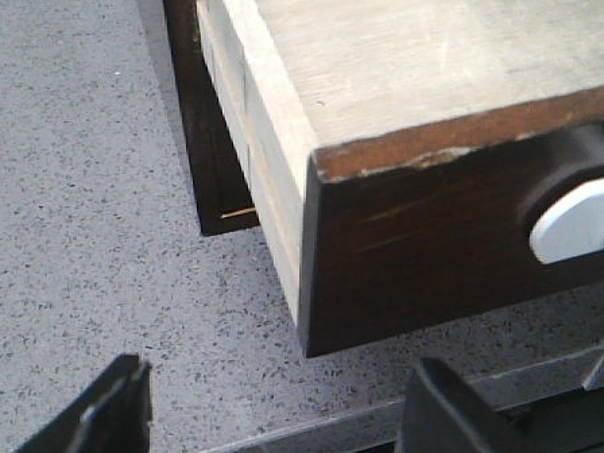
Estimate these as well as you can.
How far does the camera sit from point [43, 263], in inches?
Around 13.7 in
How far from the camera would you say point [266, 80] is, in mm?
Around 174 mm
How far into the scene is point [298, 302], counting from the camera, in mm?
Around 181 mm
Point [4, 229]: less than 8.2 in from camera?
Nope
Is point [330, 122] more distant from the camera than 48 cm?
Nope
